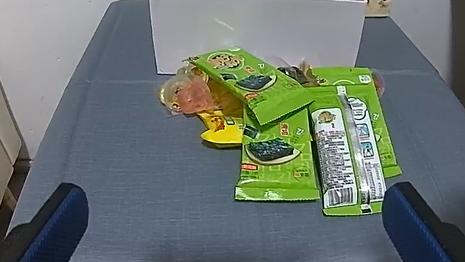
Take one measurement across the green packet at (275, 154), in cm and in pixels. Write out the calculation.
Real span ≈ 7.1 cm
Edges: (241, 154), (312, 154)
Apparent span = 312 - 241 = 71 px
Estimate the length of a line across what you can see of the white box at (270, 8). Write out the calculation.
Real span ≈ 28.0 cm
Edges: (150, 14), (364, 4)
Apparent span = √((364 - 150)² + (14 - 4)²) = 214 px
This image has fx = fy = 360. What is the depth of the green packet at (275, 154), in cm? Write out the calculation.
Depth = focal length · real span / apparent span = 360 · 7.1 / 71 = 36.0 cm
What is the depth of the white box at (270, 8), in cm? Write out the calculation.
Depth = focal length · real span / apparent span = 360 · 28.0 / 214 = 47.1 cm
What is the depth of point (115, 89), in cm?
47.5
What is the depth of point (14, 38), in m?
0.775
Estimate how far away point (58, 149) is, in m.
0.381
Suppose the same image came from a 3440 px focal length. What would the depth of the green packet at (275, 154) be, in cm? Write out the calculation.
Depth = focal length · real span / apparent span = 3440 · 7.1 / 71 = 344.0 cm
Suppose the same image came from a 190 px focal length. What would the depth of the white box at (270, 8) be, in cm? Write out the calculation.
Depth = focal length · real span / apparent span = 190 · 28.0 / 214 = 24.9 cm
